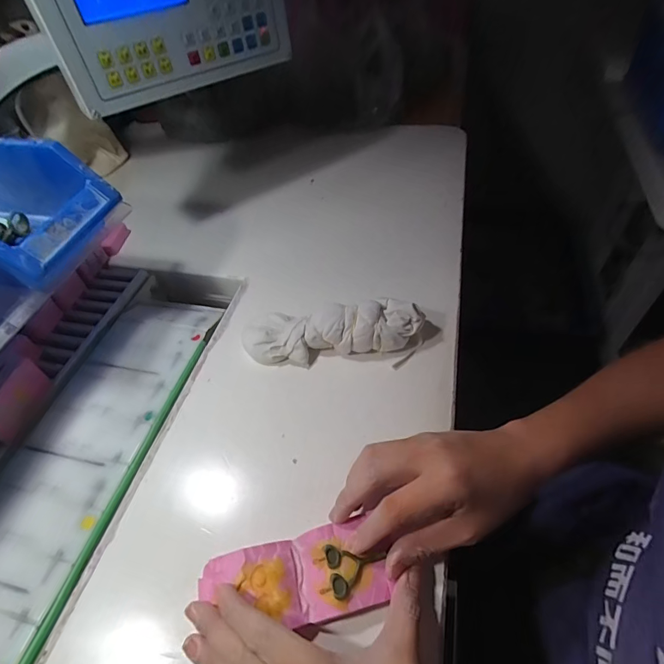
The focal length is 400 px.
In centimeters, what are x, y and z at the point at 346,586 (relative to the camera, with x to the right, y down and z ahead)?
(1.0, 17.0, 26.7)

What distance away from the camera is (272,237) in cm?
59.8

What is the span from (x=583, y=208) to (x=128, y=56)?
1144 millimetres

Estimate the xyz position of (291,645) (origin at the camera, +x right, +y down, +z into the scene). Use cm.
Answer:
(-2.4, 18.4, 23.5)

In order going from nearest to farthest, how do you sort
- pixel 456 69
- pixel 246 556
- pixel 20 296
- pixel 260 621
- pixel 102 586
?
pixel 260 621 < pixel 246 556 < pixel 20 296 < pixel 102 586 < pixel 456 69

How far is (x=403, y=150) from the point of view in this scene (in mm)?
704

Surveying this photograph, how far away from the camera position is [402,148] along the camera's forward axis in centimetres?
70.4

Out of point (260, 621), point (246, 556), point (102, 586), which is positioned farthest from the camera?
point (102, 586)

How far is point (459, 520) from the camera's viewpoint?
265mm

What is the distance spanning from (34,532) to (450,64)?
1.02 metres

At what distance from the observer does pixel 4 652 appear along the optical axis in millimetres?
265

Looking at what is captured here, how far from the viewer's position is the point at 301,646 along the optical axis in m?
0.23

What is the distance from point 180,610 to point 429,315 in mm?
704

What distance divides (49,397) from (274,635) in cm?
31.5

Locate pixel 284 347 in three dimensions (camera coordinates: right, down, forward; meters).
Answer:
(-0.048, 0.016, 0.404)

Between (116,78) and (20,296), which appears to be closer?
(20,296)

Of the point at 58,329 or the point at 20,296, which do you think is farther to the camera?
the point at 58,329

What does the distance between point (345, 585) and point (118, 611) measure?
0.64 m

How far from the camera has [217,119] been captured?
73.3cm

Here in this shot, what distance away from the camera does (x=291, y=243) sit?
607 mm

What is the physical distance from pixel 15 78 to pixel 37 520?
21.43 inches

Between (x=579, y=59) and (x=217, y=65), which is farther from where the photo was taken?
(x=579, y=59)

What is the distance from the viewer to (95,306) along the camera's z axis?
49.2 cm
